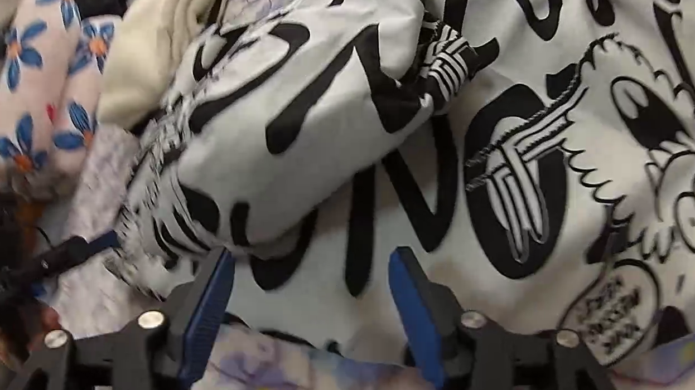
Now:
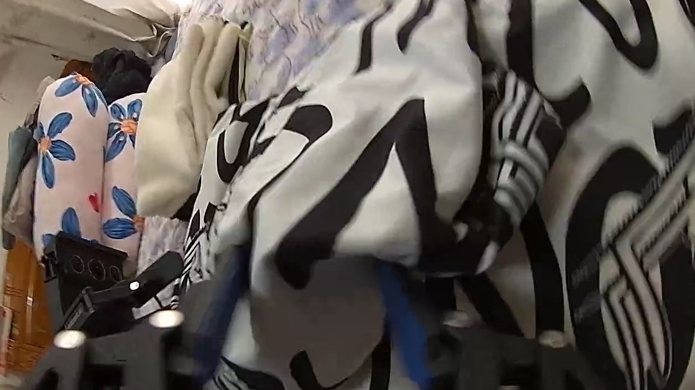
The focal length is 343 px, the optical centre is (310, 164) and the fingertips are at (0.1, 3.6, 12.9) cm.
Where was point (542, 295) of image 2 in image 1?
[442, 171]
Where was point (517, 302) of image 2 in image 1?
[421, 174]
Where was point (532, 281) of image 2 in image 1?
[436, 161]
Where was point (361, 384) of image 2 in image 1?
[289, 239]
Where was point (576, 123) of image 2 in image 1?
[485, 67]
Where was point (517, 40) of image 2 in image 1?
[455, 5]
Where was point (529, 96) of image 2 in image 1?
[457, 37]
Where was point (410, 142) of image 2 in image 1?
[366, 45]
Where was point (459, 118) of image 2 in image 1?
[401, 31]
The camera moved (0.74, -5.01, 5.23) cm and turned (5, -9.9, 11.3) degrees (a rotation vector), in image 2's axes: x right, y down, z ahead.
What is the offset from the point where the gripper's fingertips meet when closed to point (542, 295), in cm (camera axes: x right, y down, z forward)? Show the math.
In image 1: (442, 171)
Lens distortion: too large to triangulate
Depth by eye ~ 11.1 cm
Right of the camera ~ 9.7 cm
Down from the camera ~ 5.5 cm
Offset = (right, down, depth) - fingertips = (9.7, 5.5, 11.1) - (0.1, 3.6, 12.9) = (9.6, 1.9, -1.8) cm
Between the fingers? no
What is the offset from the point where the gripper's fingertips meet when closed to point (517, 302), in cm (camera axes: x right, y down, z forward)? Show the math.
In image 1: (421, 174)
Lens distortion: too large to triangulate
Depth by eye ~ 11.9 cm
Right of the camera ~ 8.9 cm
Down from the camera ~ 5.9 cm
Offset = (right, down, depth) - fingertips = (8.9, 5.9, 11.9) - (0.1, 3.6, 12.9) = (8.8, 2.3, -1.0) cm
Between the fingers? no
